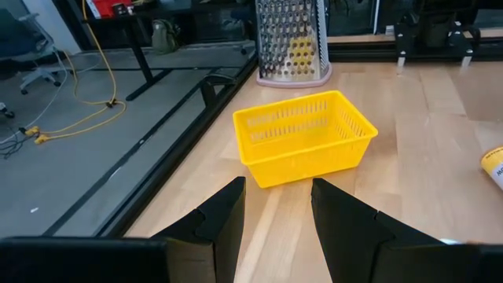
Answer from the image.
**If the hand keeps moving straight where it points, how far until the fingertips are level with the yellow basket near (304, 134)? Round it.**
It's 26 centimetres.

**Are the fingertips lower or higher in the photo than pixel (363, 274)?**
In the photo, the fingertips appear higher than pixel (363, 274).

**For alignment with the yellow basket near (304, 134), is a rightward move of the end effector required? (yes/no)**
yes

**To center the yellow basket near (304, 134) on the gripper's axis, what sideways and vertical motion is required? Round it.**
It's 6 centimetres right and 6 centimetres down.

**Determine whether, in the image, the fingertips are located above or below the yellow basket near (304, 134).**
In the image, the fingertips are below the yellow basket near (304, 134).

